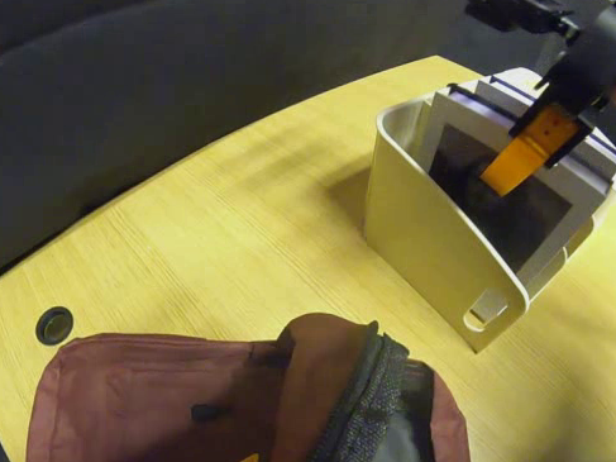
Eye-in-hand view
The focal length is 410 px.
The maroon schoolbag at (128, 437) is at a depth of 11.0 in.
Comparing the point at (218, 5) and the wooden table at (240, 222), the more distant object is the wooden table at (240, 222).
The distance of the maroon schoolbag at (128, 437) from the point at (314, 267) is about 11.9 in.
Of the bookshelf at (430, 234) and the point at (314, 267), the more distant from the viewpoint is the point at (314, 267).
Relative to the camera, the point at (172, 299) sits at a depth of 17.6 in.
From the camera's viewpoint, the closer of the point at (576, 390) and the point at (108, 405) is the point at (108, 405).
